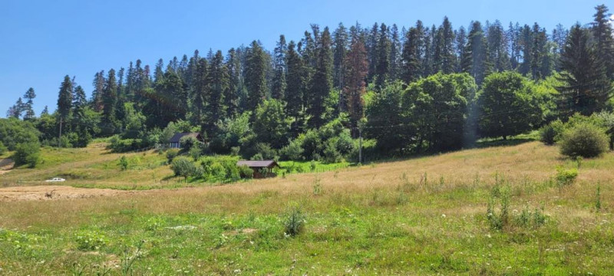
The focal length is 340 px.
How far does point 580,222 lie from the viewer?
9.96 meters

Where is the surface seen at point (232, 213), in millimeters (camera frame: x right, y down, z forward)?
(-3644, 3719, 16750)

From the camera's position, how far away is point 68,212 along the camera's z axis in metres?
18.2

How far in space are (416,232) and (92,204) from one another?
20.3 metres

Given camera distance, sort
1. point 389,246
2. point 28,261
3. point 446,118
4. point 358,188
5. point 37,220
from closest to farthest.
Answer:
point 28,261 < point 389,246 < point 37,220 < point 358,188 < point 446,118

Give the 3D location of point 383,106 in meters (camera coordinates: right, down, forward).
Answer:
(13.31, -5.55, 59.34)

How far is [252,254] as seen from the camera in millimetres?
9500

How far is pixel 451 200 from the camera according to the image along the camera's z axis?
52.7ft

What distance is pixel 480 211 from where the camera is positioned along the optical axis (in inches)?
494

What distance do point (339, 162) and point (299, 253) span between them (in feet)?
154

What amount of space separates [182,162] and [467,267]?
156ft

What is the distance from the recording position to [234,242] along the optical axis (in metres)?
10.9

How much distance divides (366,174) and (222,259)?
1036 inches

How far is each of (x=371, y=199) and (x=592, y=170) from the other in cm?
1447

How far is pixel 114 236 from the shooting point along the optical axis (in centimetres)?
1249

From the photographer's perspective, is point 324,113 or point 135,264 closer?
point 135,264

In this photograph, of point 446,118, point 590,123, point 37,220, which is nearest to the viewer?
point 37,220

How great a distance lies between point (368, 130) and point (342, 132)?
717 centimetres

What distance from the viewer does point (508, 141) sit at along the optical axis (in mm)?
53531

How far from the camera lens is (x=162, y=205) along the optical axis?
20172 mm

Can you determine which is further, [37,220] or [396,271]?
[37,220]

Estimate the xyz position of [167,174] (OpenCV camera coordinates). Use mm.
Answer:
(-22197, 5809, 54250)

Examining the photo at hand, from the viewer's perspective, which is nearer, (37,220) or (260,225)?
(260,225)
